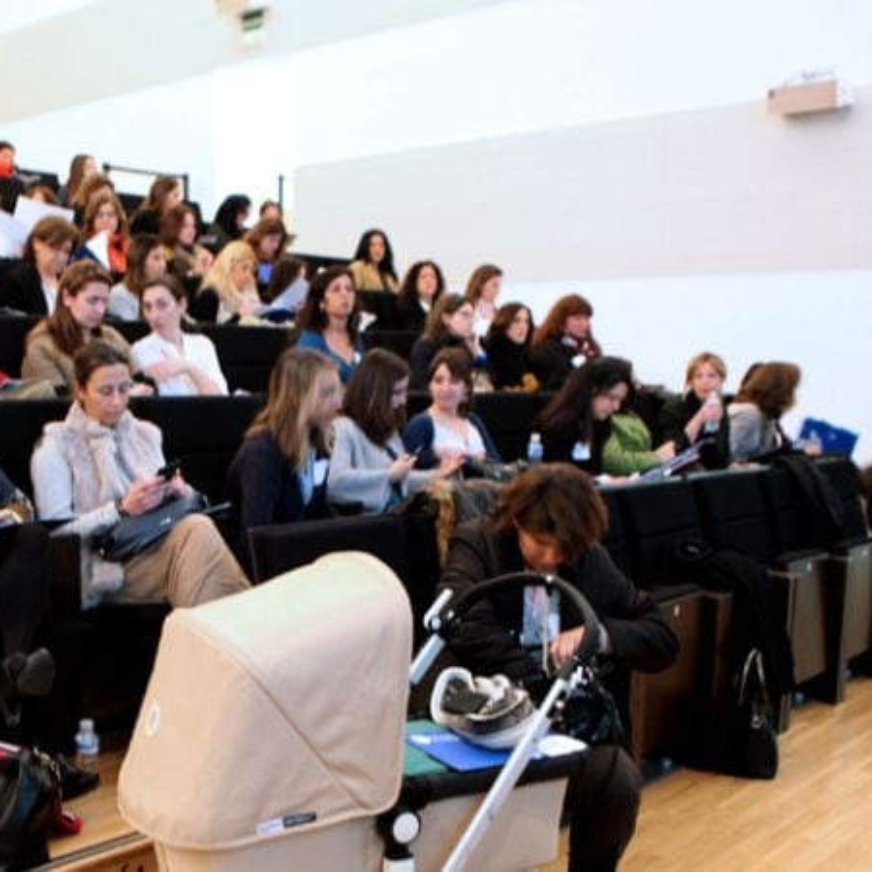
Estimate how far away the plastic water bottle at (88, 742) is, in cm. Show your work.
Edges: (87, 717), (87, 771)
True size ≈ 13.8 cm
Apparent size = 771 - 717 = 54 px
Focal length ≈ 1220 px
Distance from the camera = focal length × true size / apparent size = 1220 × 13.8 / 54 = 311.8 cm
